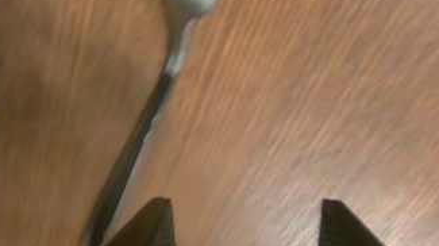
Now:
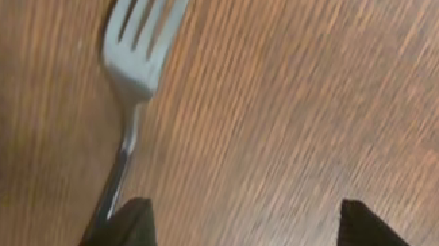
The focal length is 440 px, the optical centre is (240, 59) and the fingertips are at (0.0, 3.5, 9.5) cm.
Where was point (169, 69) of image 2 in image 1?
out of view
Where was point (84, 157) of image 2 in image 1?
[126, 75]
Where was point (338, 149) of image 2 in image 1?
[394, 90]
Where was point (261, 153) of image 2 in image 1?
[311, 87]
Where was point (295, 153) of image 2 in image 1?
[347, 91]
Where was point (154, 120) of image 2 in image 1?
[204, 41]
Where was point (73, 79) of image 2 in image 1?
out of view
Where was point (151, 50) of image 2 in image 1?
out of view
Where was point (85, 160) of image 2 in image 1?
[128, 78]
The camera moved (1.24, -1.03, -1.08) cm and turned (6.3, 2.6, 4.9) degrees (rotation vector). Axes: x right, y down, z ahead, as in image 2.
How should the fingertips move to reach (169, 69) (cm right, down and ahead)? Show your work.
Same point in image 1: out of view, so can't triangulate
Estimated depth ≈ 15.4 cm
Right of the camera = (x - centre x) * depth / focal length = (169 - 240) * 15.4 / 440 = -2.5 cm
Down from the camera = (y - centre y) * depth / focal length = (69 - 59) * 15.4 / 440 = 0.3 cm
Offset = (right, down, depth) - fingertips = (-2.5, 0.3, 15.4) - (0.0, 3.5, 9.5) = (-2.5, -3.2, 5.9) cm
Between the fingers? no
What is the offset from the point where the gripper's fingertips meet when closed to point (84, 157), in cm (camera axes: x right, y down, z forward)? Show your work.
Same point in image 1: (126, 75)
Lens distortion: small
Without the rotation = (126, 75) rotated by (-6.3, -2.6, -4.9) degrees = (107, 135)
Disparity in x = 107 - 84 = 23 px
Pixels from centre = 107 - 240 = -133 px
Depth = (focal length * move right - pixels from centre * move ahead) / disparity = (440 * 1.24 - (-133) * (-1.08)) / 23 = (545.6 - 143.64) / 23 = 401.96 / 23 = 17.5 cm
Right of the camera = (x - centre x) * depth / focal length = (84 - 240) * 17.5 / 440 = -6.2 cm
Down from the camera = (y - centre y) * depth / focal length = (157 - 59) * 17.5 / 440 = 3.9 cm
Offset = (right, down, depth) - fingertips = (-6.2, 3.9, 17.5) - (0.0, 3.5, 9.5) = (-6.2, 0.4, 8.0) cm
Between the fingers? no
